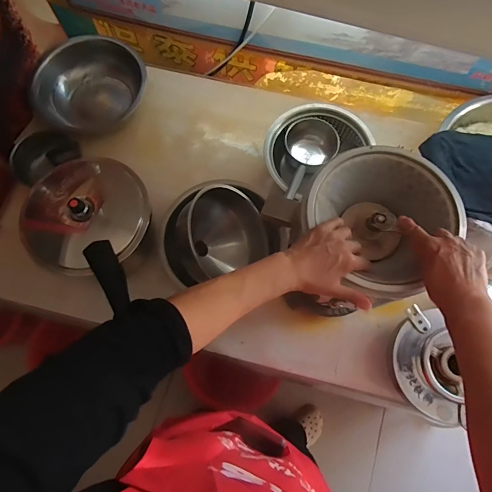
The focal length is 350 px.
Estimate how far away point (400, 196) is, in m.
0.527
